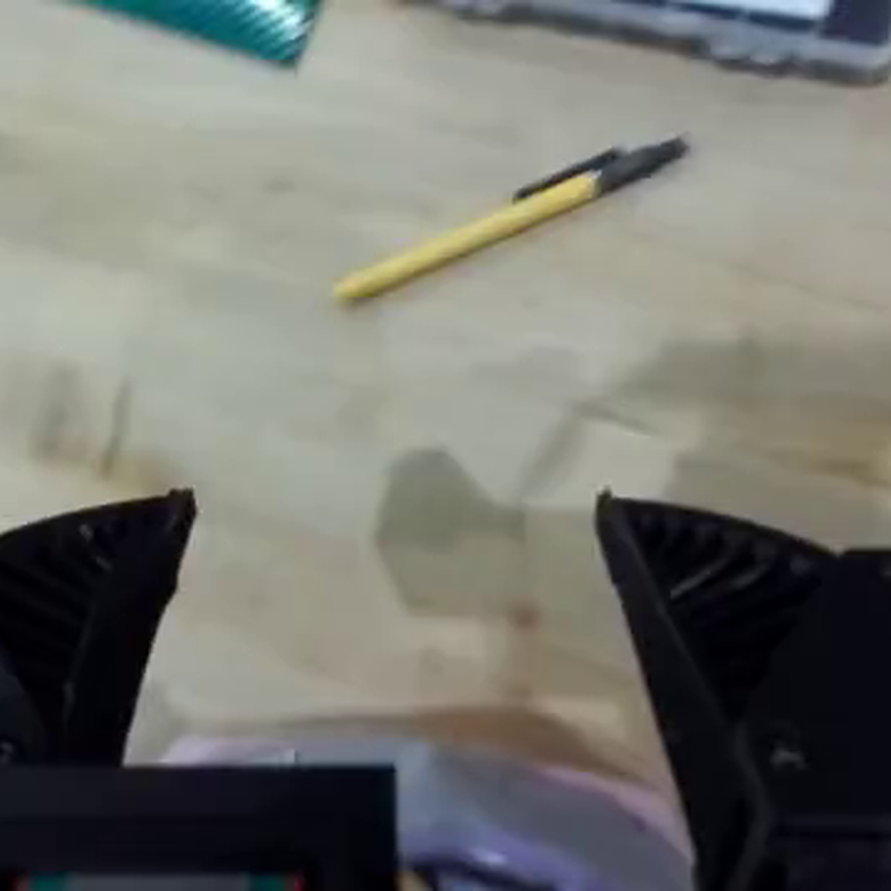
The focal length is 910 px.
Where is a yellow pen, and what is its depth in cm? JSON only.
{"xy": [612, 169], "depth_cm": 34.4}
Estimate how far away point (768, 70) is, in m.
0.337
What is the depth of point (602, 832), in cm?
32.2
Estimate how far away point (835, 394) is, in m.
0.328
